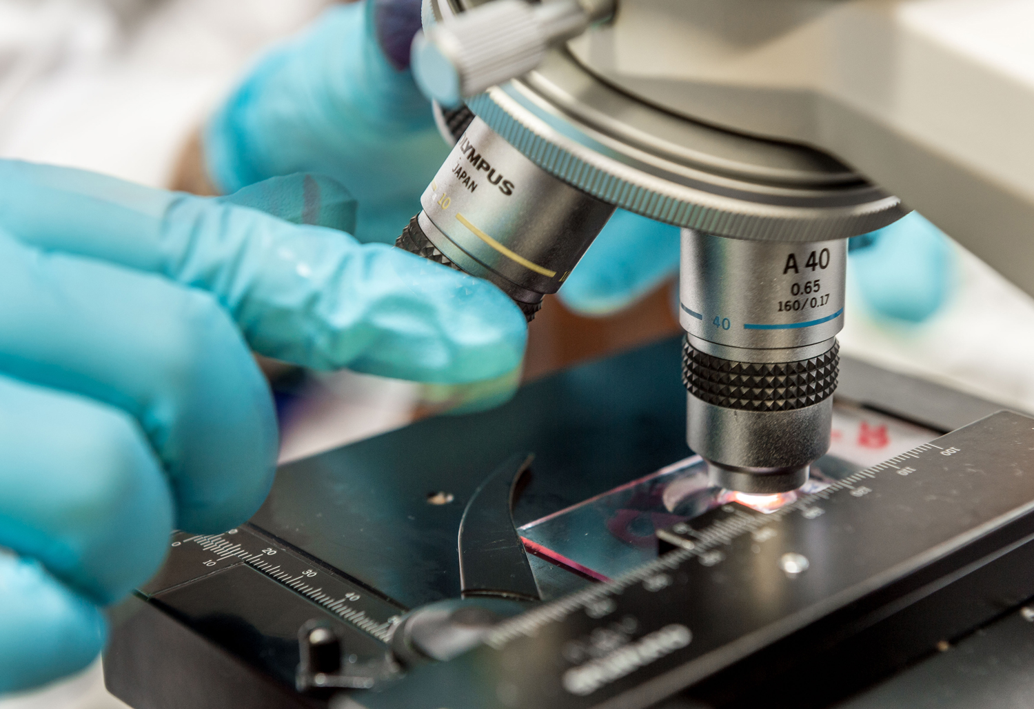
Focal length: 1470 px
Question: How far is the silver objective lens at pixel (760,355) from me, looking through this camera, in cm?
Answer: 21.6 cm

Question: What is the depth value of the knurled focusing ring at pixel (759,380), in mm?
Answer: 218 mm

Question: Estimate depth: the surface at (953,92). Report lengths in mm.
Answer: 180 mm

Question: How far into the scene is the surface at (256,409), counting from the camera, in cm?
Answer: 21.2 cm

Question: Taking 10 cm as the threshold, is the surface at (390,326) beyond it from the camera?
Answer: yes

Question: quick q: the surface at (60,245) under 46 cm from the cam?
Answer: yes

